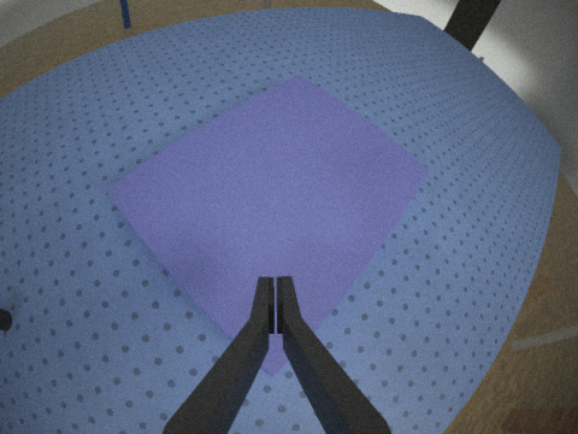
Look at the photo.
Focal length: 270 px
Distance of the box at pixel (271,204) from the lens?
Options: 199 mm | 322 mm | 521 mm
199 mm
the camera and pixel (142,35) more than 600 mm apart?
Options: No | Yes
No
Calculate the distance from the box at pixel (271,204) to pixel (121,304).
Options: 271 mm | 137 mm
137 mm
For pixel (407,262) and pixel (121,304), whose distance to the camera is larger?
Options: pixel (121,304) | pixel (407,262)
pixel (407,262)
